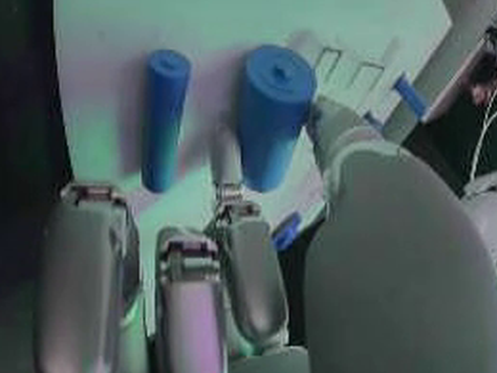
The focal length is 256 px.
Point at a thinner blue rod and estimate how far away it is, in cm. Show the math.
Location: (165, 118)
Opposite edges: (159, 192), (170, 49)
Apparent size = √((170 − 159)² + (192 − 49)²) = 143 px
Physical size ≈ 5.0 cm
Depth = focal length × physical size / apparent size = 256 × 5.0 / 143 = 9.0 cm
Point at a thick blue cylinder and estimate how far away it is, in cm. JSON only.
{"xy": [275, 118], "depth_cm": 10.5}
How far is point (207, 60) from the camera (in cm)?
9.6
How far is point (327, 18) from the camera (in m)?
0.125
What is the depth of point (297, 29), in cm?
11.7
